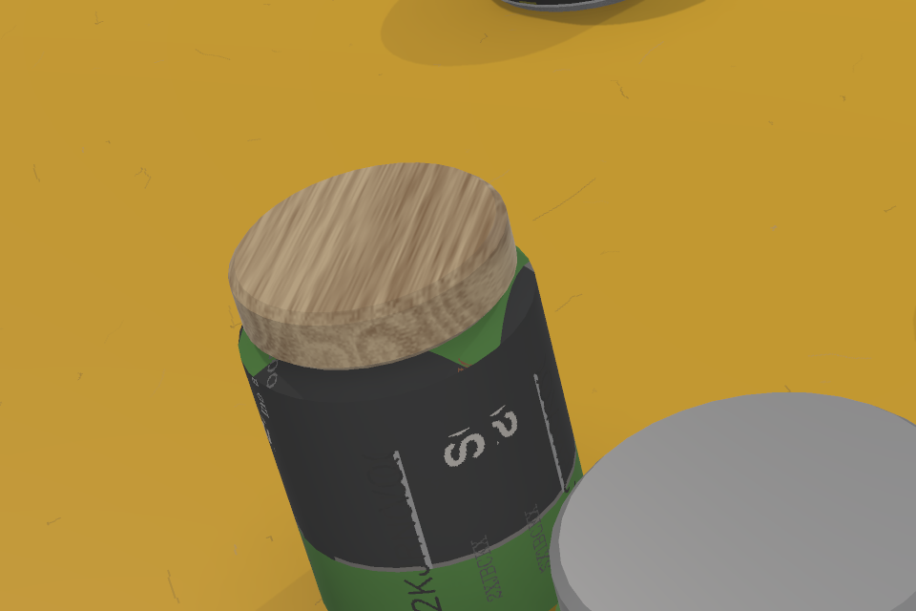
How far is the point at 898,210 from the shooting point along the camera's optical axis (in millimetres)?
610

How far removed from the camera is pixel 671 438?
0.370m

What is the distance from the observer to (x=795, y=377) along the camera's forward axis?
0.556m

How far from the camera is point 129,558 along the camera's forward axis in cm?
55.5

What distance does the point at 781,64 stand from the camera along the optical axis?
695mm

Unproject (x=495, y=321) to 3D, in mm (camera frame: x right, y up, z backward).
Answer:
(8, -3, -460)

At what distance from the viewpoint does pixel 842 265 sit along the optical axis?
1.946ft

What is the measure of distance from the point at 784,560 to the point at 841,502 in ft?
0.052

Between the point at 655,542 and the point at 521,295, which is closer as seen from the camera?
the point at 655,542

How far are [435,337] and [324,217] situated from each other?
46 mm

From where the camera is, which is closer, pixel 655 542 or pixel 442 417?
pixel 655 542

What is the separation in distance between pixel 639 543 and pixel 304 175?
0.372m

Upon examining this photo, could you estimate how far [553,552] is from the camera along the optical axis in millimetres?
354

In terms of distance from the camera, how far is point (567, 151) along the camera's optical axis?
679 millimetres

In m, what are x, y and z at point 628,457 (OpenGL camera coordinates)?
(0.029, -0.026, -0.369)

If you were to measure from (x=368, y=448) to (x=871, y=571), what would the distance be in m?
0.152

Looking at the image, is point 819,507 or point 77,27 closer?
point 819,507

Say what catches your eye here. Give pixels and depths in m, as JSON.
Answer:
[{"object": "jar", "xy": [407, 389], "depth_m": 0.451}]
